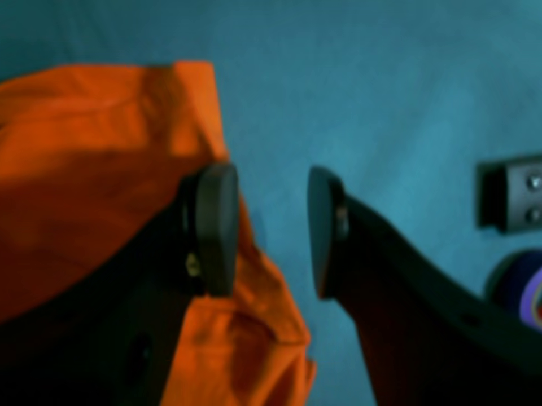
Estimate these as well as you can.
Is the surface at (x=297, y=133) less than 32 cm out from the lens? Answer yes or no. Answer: yes
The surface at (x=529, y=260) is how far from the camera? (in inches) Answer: about 7.1 in
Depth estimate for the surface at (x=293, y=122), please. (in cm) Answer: about 15.4 cm
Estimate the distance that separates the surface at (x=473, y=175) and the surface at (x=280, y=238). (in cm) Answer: about 11.3 cm
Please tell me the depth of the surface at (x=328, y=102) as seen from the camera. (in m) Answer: about 0.155 m
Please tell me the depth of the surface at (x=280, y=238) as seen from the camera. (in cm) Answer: about 16.5 cm
